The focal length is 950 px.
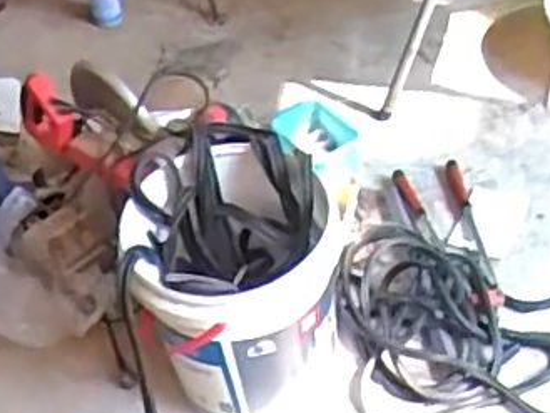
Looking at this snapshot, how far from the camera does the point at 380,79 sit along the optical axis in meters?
2.104

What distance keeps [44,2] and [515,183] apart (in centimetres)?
130.0

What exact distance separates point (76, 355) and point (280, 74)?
84.0 centimetres

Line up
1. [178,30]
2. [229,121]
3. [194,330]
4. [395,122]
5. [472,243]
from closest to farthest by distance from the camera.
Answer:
[194,330] < [229,121] < [472,243] < [395,122] < [178,30]

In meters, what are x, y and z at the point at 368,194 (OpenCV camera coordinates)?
(0.189, -0.024, 1.916)

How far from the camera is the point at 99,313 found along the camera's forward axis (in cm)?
165.9

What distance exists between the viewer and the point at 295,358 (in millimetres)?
1457

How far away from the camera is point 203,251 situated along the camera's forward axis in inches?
59.42

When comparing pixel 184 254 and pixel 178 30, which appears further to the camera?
pixel 178 30

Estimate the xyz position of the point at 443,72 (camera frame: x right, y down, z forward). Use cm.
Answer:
(41.1, -32.6, 230.4)

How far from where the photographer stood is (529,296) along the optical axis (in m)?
1.689

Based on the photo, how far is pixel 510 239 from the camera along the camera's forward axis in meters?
1.784

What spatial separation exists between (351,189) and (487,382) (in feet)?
1.523

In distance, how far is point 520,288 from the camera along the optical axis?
170.0 cm

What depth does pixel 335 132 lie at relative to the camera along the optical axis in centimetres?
195.5

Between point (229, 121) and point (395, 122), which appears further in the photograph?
point (395, 122)

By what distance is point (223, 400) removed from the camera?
56.69 inches

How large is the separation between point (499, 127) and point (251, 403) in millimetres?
867

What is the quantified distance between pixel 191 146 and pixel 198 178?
5.3cm

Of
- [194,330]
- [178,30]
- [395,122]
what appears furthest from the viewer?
[178,30]

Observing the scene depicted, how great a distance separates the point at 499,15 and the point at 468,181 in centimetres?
64.3

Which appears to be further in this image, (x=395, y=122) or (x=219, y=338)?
(x=395, y=122)

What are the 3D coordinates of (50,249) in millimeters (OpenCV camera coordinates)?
(-399, 78, 1728)
